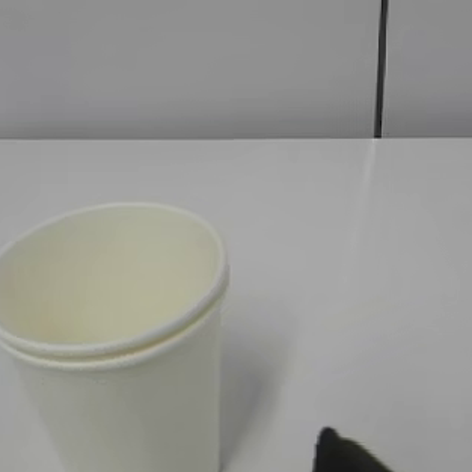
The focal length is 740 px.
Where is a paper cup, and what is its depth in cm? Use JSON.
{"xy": [101, 302], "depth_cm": 25.2}
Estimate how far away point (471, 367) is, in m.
0.281
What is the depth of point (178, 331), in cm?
19.3
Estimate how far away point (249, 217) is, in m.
0.389
